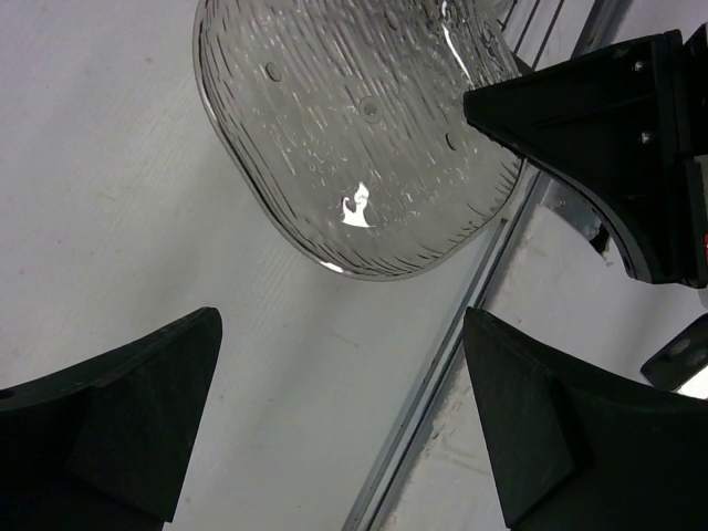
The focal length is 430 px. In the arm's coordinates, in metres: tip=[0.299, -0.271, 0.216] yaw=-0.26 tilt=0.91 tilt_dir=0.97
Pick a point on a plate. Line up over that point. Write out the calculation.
Plate: at (354, 133)
Spot straight below the gripper: (245, 280)
Error right in the image ≈ 0.021 m
Error up in the image ≈ 0.075 m
Image right, in the arm's axes = (cos(yaw), sin(yaw)) = (cos(-0.26), sin(-0.26)) = (0.966, -0.257)
Image up, in the arm's axes = (-sin(yaw), cos(yaw)) = (0.257, 0.966)
Move = error right × image right + error up × image up = 0.021 × (0.966, -0.257) + 0.075 × (0.257, 0.966) = (0.040, 0.067) m
Goal = tip + move = (0.299, -0.271) + (0.040, 0.067) = (0.339, -0.204) m
Length of the move = √(0.040² + 0.067²) = 0.078 m
Lined up before moving (within 0.02 m)? 0.078 ≥ 0.02, so no
